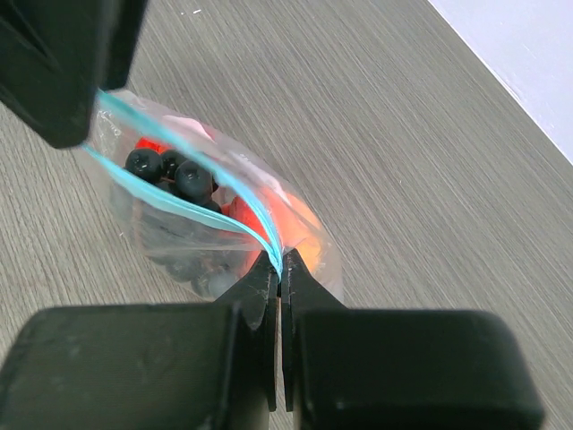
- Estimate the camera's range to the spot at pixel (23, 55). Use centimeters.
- I'd estimate 9.7 centimeters.
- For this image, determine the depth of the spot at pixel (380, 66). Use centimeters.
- It's roughly 43.4 centimeters from the lens.
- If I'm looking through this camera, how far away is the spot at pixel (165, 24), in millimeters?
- Roughly 368 millimeters.
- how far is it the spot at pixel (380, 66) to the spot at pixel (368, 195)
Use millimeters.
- I'd say 193 millimeters.
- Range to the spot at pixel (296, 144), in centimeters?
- 34.5 centimeters or so.
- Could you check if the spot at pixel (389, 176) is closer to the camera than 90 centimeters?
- yes
